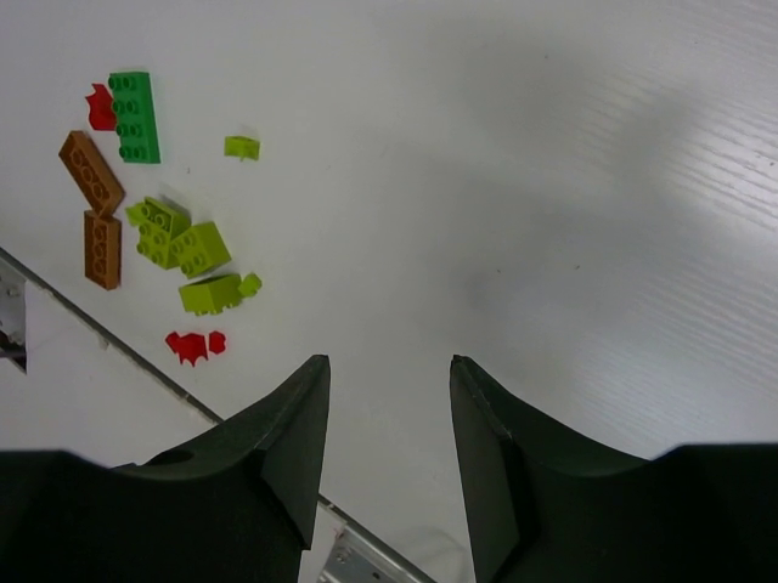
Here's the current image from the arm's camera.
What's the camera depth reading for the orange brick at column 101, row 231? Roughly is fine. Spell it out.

Three hundred ninety-nine millimetres.

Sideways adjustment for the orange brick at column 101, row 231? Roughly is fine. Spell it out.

Left two hundred forty-five millimetres.

